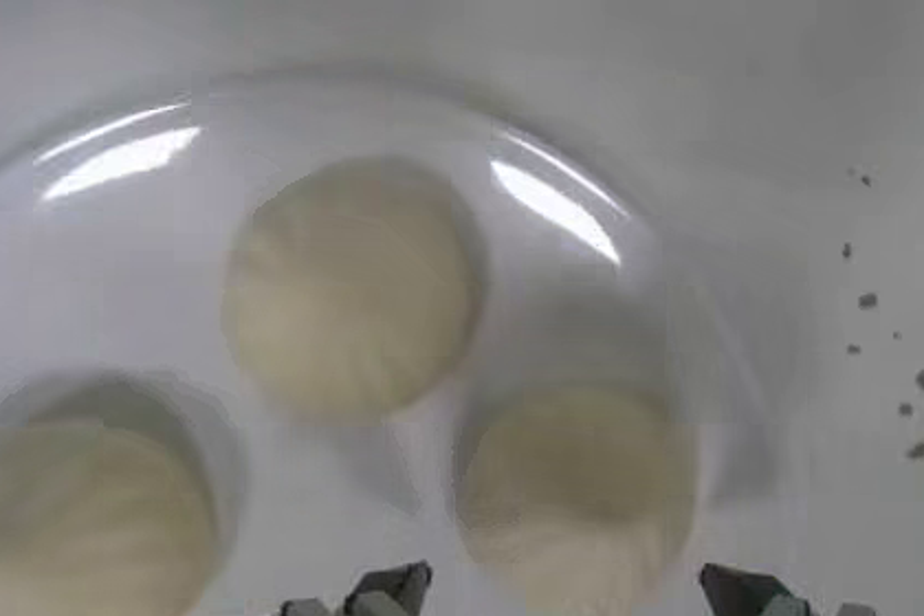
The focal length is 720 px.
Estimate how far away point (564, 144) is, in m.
0.278
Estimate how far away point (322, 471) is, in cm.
25.4
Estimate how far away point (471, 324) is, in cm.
25.7
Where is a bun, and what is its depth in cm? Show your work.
Pixel: (577, 493)
Edges: (510, 586), (648, 398)
Span in pixels = √((648 - 510)² + (586 - 398)²) = 233 px
True span ≈ 8.5 cm
Distance = focal length × true span / span in pixels = 720 × 8.5 / 233 = 26.3 cm
